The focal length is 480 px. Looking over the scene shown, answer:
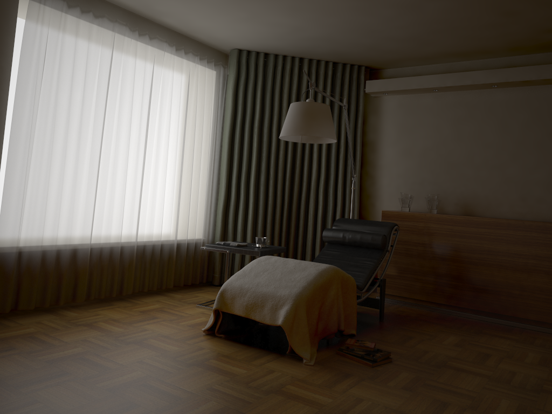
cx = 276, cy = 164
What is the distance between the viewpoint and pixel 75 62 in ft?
11.9

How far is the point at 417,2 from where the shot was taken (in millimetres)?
3564

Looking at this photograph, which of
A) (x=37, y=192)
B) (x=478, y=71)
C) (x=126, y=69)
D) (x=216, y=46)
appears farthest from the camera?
(x=216, y=46)

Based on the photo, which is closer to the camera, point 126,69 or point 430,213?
point 126,69

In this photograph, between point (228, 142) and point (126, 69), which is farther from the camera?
point (228, 142)

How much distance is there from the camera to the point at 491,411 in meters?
2.27

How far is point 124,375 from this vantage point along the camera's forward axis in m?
2.39

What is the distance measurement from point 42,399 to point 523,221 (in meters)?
3.73

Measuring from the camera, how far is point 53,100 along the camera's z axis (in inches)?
137

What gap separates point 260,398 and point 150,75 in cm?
294

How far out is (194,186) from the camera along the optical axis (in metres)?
4.72

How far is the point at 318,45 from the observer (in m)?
4.69

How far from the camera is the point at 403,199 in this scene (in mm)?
4750

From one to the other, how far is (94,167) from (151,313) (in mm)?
1215

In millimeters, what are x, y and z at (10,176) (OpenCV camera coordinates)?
(-1815, 81, 3254)

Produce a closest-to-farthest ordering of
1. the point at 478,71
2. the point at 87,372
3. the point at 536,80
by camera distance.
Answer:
the point at 87,372
the point at 536,80
the point at 478,71

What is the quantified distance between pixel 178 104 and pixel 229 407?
299 cm

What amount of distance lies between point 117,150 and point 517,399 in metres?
3.24

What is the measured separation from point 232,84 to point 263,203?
128cm

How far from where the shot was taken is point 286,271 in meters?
3.17

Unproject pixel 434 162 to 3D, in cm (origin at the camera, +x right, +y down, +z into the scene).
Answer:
(165, -2, 496)

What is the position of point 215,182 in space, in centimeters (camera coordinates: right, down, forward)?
(-63, 19, 495)

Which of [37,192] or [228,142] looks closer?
[37,192]
